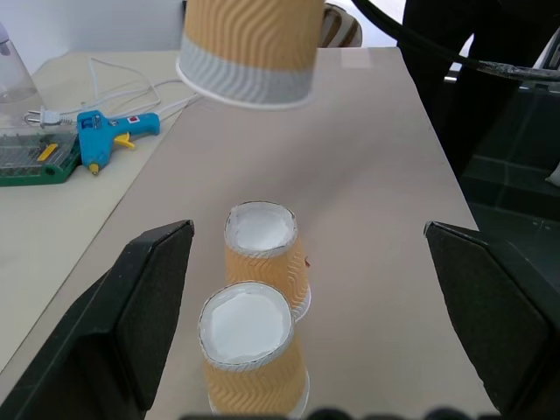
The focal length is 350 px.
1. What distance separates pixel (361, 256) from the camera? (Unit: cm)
Looks like 32.0 cm.
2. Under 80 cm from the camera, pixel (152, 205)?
Yes.
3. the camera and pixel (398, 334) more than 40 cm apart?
No.
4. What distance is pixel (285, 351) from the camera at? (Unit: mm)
Close to 173 mm.
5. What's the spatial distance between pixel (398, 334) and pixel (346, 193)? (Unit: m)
Looks like 0.172 m.
